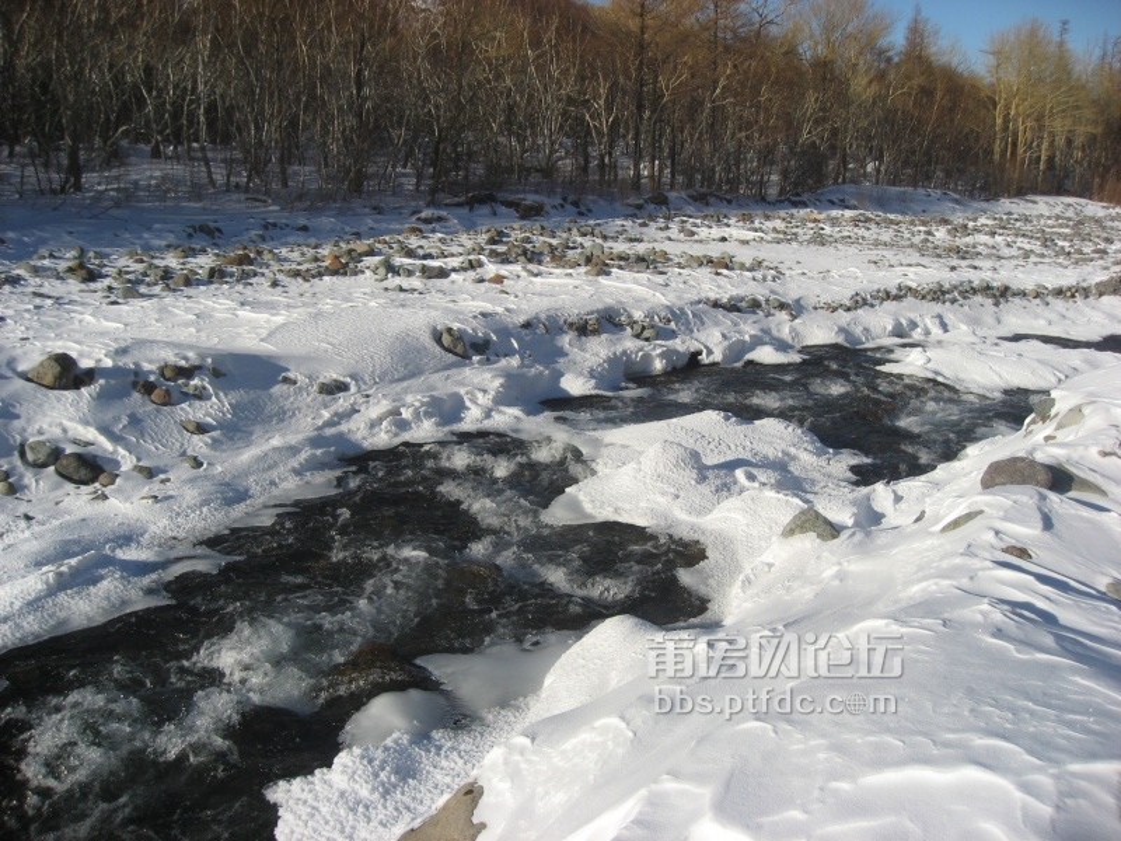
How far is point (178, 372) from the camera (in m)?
5.40
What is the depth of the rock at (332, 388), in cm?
586.7
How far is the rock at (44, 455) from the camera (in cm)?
452.3
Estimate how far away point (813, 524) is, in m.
3.98
